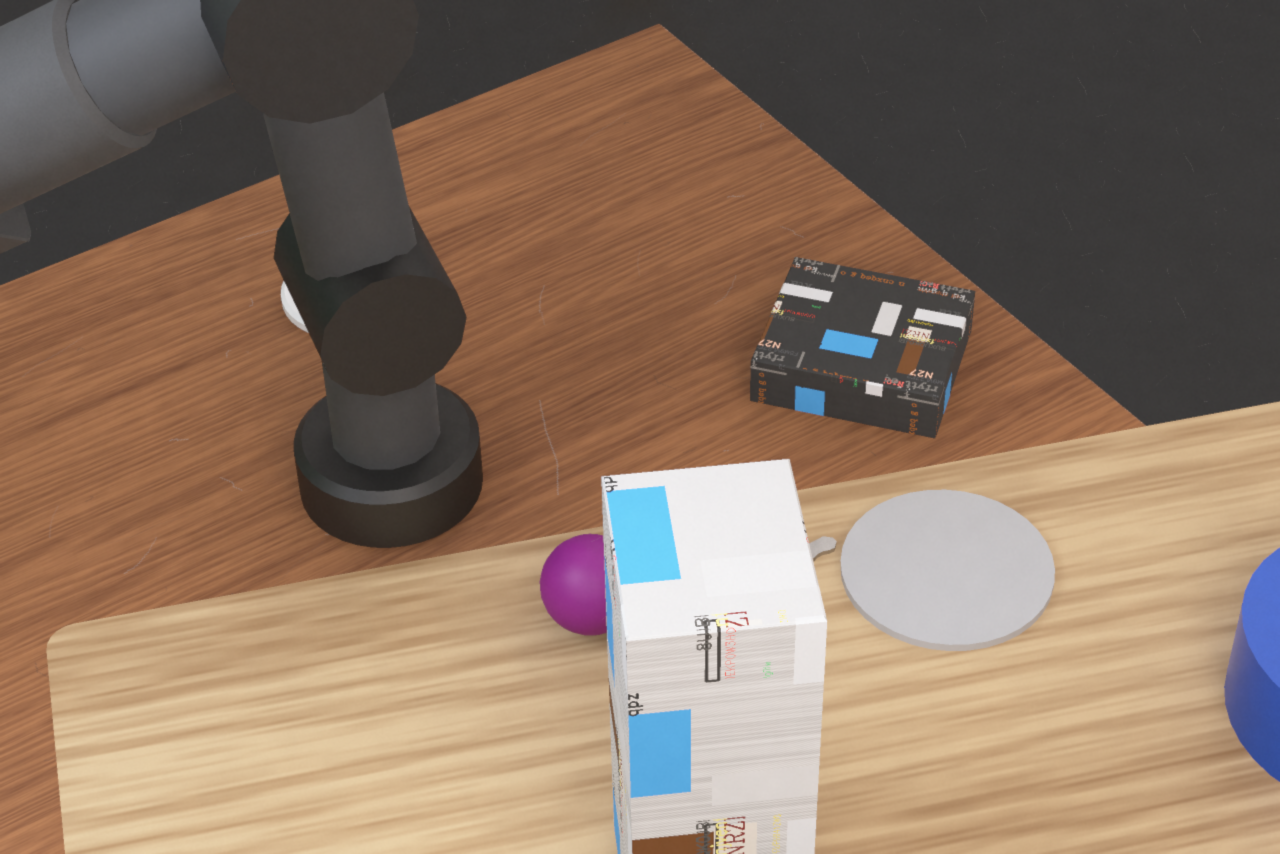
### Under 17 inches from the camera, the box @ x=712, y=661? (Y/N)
N

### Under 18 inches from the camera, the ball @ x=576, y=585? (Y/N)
N

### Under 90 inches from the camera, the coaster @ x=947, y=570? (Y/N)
Y

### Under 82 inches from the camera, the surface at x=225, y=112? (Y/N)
N

